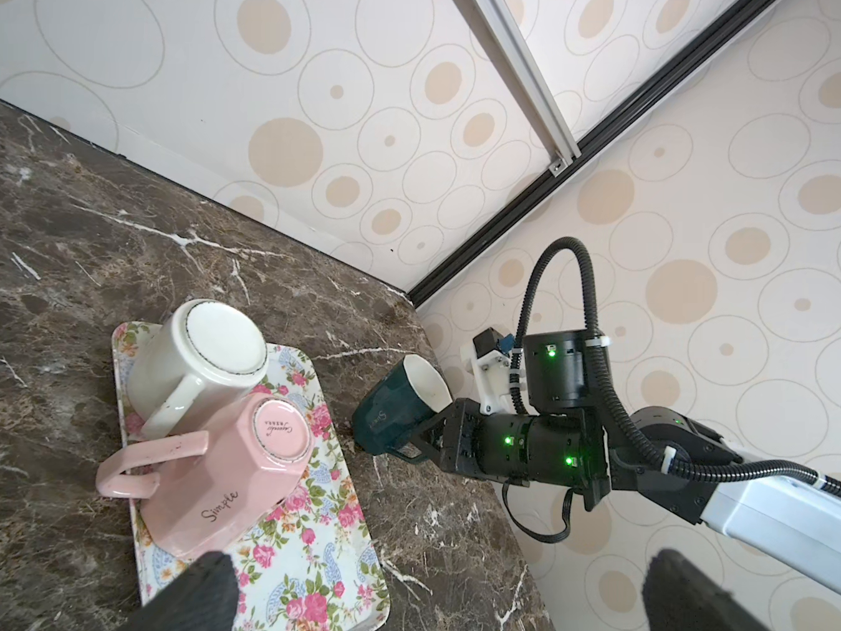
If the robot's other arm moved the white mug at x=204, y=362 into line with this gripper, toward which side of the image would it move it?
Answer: right
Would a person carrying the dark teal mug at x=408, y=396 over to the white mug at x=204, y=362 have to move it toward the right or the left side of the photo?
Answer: left
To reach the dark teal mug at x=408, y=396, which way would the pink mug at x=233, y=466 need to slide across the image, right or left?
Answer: right
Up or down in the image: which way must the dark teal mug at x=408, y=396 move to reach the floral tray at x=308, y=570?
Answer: down
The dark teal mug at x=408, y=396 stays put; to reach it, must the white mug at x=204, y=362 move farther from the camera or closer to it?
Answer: farther
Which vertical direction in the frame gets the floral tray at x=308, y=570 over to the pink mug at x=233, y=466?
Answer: up
